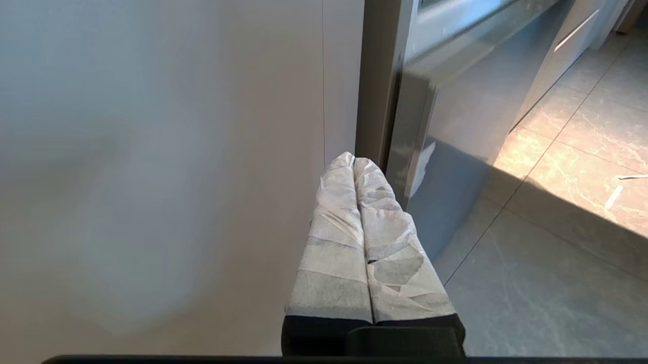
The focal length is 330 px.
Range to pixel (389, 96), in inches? About 18.4 in
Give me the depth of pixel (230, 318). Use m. About 0.493 m
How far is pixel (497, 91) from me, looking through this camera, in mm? About 620 mm
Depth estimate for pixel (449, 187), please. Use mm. About 728 mm
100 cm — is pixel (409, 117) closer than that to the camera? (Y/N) Y
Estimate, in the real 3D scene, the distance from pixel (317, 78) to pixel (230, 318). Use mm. About 368 mm
